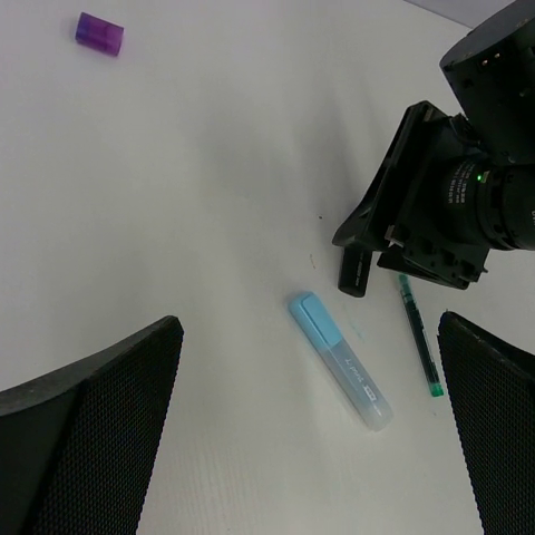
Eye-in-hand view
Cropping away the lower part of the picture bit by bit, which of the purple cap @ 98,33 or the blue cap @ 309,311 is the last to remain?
the purple cap
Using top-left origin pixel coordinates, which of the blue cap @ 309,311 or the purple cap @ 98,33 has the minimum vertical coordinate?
the purple cap
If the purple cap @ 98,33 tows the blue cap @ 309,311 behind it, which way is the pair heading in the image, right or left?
left
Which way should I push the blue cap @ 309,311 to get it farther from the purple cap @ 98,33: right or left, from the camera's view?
right
